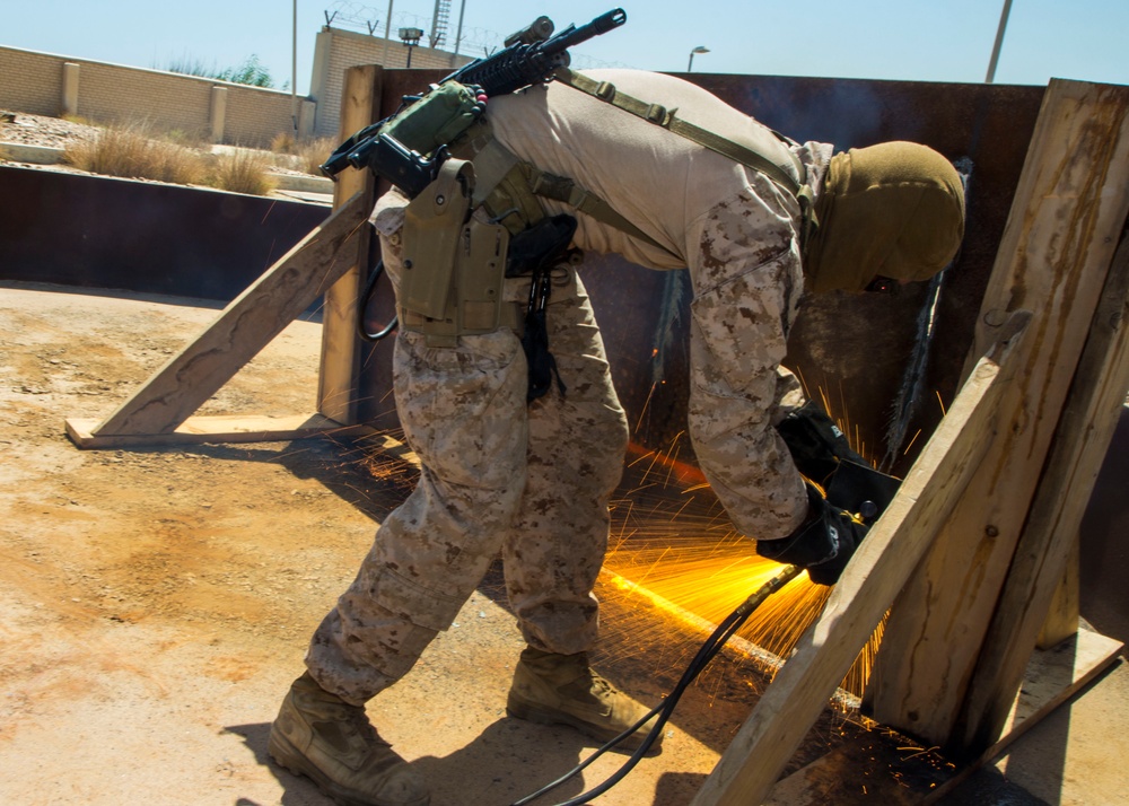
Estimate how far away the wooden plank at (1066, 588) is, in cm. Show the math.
Edges: (1078, 531), (1036, 647)
True size ≈ 39.3 cm
Size in the image = √((1078 - 1036)² + (647 - 531)²) = 123 px
Focal length ≈ 960 px
Depth = focal length × true size / size in the image = 960 × 39.3 / 123 = 306.7 cm
